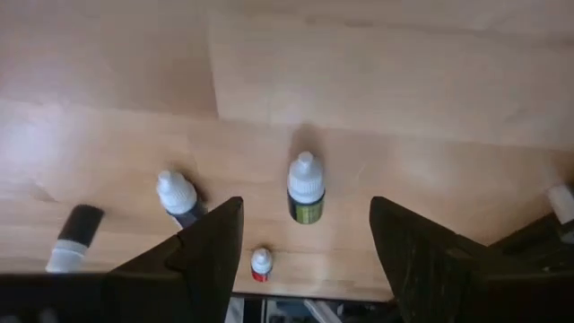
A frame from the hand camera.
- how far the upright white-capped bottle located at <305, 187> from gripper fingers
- 0.8 inches
